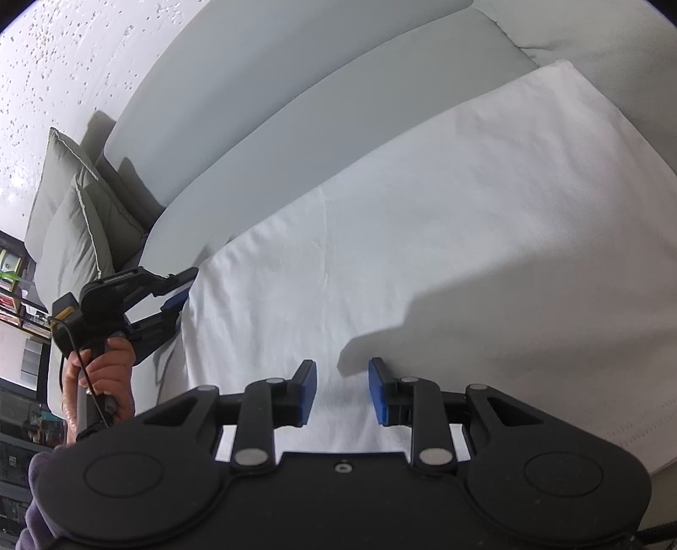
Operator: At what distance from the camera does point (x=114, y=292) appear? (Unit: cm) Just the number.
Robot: 26.4
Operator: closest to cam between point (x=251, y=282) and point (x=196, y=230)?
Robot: point (x=251, y=282)
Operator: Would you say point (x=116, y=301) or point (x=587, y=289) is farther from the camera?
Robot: point (x=116, y=301)
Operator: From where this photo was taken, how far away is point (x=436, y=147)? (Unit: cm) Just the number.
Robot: 20.0
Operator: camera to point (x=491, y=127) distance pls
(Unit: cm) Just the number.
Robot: 17.7
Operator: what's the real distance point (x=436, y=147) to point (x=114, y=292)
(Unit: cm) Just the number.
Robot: 32.8
